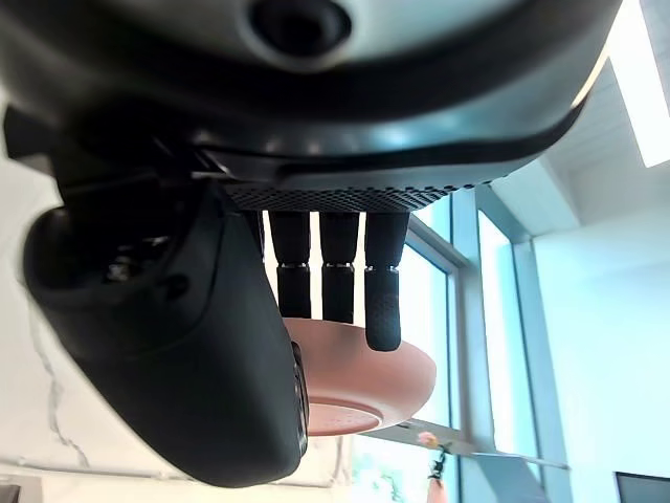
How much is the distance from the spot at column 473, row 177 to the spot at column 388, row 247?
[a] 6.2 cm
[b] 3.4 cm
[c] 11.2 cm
a
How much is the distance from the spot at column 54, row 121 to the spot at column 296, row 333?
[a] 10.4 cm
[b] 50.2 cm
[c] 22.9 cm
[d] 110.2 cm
a
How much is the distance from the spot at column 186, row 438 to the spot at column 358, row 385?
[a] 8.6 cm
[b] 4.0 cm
a
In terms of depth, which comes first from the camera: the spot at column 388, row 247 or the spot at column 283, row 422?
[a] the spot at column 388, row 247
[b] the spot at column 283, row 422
b
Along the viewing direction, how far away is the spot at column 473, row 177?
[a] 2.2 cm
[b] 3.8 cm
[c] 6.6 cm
c
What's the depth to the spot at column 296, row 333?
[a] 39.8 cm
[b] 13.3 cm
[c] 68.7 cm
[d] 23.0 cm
b
